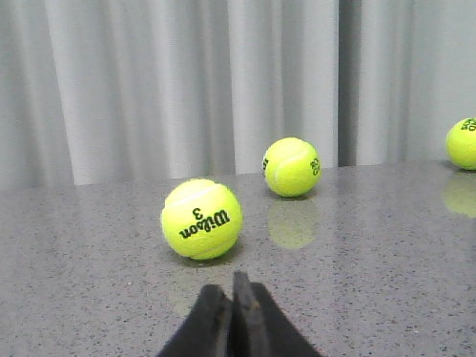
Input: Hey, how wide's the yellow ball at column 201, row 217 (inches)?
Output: Approximately 2.5 inches.
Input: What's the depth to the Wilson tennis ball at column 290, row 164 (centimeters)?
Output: It's about 51.9 centimeters away.
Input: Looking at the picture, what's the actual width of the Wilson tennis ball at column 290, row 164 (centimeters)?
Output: Roughly 6.3 centimeters.
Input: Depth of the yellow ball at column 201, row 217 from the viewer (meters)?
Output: 0.368 meters.
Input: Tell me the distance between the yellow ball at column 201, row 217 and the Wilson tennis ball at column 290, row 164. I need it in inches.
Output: Looks like 7.2 inches.
